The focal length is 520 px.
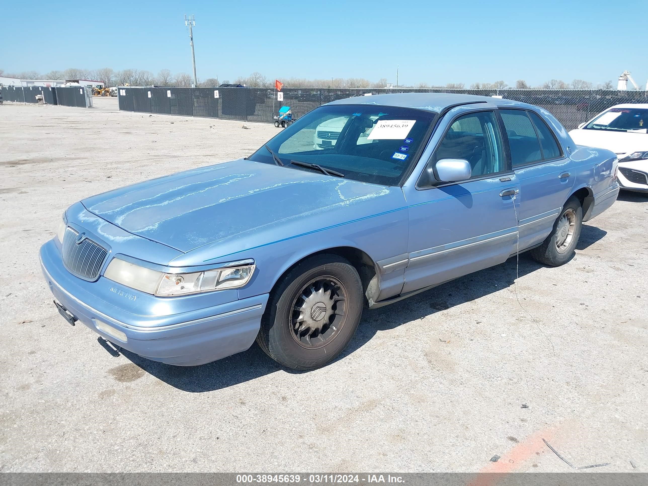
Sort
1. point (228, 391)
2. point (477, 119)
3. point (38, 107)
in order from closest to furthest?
point (228, 391)
point (477, 119)
point (38, 107)

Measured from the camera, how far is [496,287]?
4887 millimetres

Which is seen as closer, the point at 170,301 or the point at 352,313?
the point at 170,301

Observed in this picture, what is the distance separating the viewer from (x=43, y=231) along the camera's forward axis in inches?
248

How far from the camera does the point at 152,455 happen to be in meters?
2.57

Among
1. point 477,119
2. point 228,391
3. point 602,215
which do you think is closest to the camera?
point 228,391

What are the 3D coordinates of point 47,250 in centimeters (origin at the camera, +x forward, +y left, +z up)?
(358, 192, -5)

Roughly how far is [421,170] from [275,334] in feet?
5.12

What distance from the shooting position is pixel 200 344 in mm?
2742

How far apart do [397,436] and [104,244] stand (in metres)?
1.97

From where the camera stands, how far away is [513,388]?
3213 mm

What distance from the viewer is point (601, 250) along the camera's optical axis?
6070 mm

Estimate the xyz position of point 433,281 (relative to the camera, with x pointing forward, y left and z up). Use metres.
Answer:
(3.87, -0.82, -0.29)

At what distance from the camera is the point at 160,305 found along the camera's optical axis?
104 inches

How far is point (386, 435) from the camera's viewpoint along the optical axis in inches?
108

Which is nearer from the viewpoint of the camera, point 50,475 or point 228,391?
point 50,475

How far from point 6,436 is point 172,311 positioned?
3.55 feet

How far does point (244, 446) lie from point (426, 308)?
7.22 ft

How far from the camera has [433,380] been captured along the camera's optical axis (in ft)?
10.7

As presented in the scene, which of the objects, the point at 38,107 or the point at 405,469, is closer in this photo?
the point at 405,469

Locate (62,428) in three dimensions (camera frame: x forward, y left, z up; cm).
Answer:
(275, 139, -99)

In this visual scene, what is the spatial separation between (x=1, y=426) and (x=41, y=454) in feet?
1.26

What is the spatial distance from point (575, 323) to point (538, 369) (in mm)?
943
